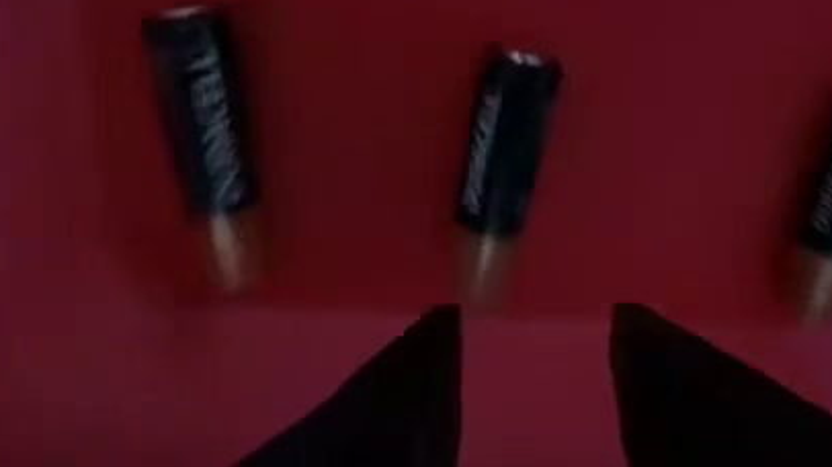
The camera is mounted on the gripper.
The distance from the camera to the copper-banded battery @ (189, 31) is 4 inches.
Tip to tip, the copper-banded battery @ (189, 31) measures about 2 inches.
